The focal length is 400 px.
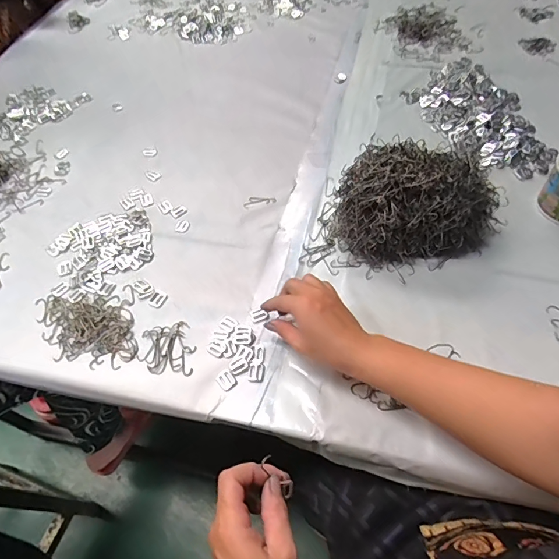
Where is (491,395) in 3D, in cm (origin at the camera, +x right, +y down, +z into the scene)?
(18.1, 10.0, 34.6)

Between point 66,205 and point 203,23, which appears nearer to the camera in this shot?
point 66,205

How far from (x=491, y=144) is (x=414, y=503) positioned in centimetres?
55.2

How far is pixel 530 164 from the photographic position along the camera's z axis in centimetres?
65.0

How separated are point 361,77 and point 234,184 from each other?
0.379 m

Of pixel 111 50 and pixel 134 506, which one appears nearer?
pixel 111 50

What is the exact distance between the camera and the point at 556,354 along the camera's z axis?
472 mm

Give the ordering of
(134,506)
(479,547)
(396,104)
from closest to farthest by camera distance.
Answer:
(479,547)
(396,104)
(134,506)

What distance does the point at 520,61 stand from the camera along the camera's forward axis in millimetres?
828

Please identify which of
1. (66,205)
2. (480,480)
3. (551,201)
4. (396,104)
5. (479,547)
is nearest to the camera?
(479,547)

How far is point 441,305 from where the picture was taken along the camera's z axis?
1.669ft

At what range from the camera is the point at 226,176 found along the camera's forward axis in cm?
66.3

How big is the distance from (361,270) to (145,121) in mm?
499

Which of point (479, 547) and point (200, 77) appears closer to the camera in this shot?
point (479, 547)

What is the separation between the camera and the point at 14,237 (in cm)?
60.2

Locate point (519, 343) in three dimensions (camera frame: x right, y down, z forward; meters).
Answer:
(0.288, 0.077, 0.485)

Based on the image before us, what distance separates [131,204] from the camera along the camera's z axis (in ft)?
2.063

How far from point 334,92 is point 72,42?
2.005 ft

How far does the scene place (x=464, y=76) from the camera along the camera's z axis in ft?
2.530

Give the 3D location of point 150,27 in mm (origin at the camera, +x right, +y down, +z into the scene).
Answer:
(-301, -587, 942)

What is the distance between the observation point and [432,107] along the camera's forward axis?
2.420 ft

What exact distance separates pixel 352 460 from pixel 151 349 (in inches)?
10.47

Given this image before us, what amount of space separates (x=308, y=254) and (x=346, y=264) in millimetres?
54
